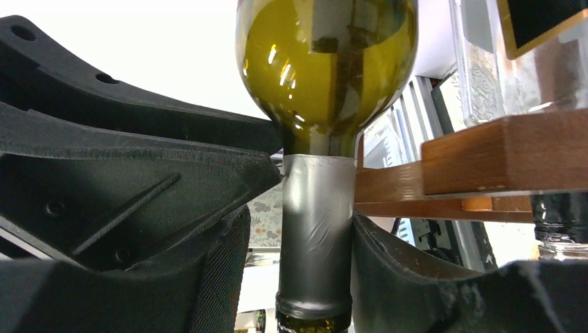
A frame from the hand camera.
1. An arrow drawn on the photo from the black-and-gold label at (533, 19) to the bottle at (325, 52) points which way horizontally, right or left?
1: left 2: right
1
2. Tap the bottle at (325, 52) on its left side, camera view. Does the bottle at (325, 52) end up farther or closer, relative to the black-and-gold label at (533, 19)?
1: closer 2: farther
1
